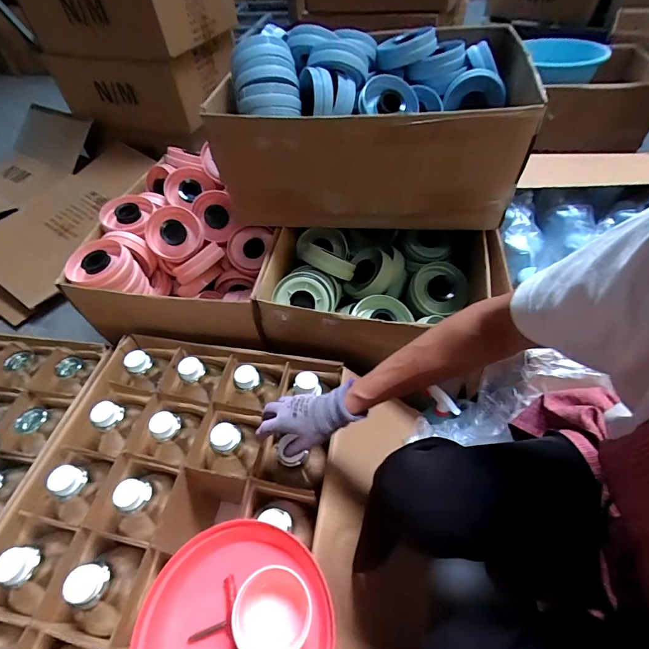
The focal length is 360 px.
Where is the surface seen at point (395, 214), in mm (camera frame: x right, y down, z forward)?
(152, -236, 766)

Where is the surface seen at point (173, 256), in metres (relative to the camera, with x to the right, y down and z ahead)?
(-0.386, -0.174, 0.910)

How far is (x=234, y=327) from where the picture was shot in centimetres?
76.2

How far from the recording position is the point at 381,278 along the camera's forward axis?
0.841 metres

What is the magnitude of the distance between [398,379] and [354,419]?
82 mm

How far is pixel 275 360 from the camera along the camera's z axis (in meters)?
0.745

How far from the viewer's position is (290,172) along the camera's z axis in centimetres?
75.7

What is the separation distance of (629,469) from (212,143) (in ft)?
2.632

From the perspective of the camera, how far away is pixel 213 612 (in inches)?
18.09

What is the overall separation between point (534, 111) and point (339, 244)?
0.510 meters

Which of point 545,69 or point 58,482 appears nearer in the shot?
point 58,482

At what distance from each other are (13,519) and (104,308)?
0.413 m

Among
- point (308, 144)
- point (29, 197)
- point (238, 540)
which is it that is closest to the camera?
point (238, 540)

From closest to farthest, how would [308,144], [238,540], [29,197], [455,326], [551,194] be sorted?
[455,326]
[238,540]
[308,144]
[551,194]
[29,197]

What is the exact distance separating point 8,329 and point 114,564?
3.389 ft

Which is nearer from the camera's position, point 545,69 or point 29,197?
point 545,69

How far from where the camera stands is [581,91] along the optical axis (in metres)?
1.196

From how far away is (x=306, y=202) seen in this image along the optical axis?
82.3 centimetres

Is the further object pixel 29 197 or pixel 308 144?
pixel 29 197

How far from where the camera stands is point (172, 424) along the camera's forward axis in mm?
650

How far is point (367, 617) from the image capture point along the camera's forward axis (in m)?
0.507

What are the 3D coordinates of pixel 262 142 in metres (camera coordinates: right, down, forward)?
(-0.123, -0.360, 0.705)

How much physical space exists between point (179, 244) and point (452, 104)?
73.3cm
